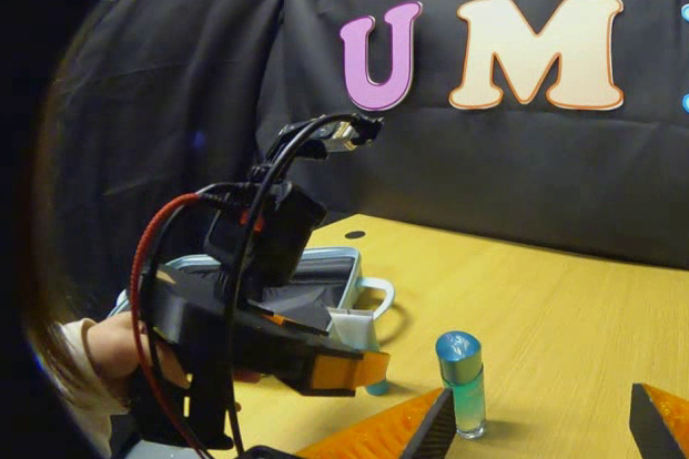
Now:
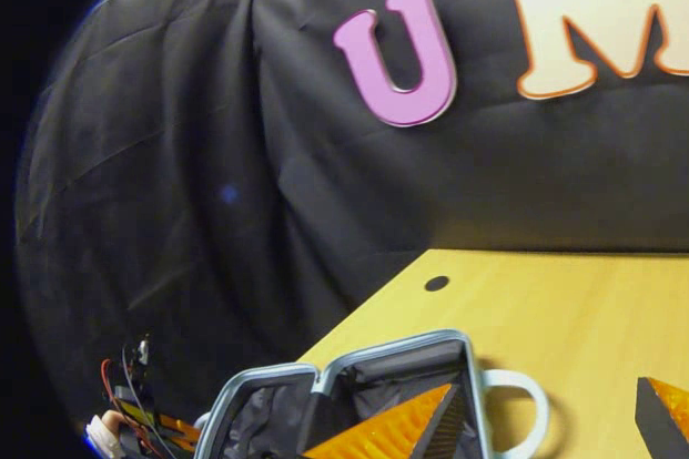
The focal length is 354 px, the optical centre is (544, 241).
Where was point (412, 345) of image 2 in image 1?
[316, 255]
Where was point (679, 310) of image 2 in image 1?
[512, 276]
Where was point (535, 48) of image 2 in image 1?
[468, 71]
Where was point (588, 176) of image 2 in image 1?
[478, 171]
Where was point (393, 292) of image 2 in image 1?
[320, 235]
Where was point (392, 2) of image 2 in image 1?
[388, 16]
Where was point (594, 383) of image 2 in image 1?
[427, 304]
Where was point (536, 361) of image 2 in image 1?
[396, 287]
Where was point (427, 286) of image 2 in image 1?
[347, 235]
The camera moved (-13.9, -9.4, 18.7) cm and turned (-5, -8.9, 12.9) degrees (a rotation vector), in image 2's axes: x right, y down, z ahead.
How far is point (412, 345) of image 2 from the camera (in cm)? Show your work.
Same point in image 1: (316, 255)
Lens distortion: too large to triangulate
Depth ~ 42.1 cm
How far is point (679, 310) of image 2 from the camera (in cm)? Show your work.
Same point in image 1: (512, 276)
Lens distortion: too large to triangulate
Depth ~ 47.1 cm
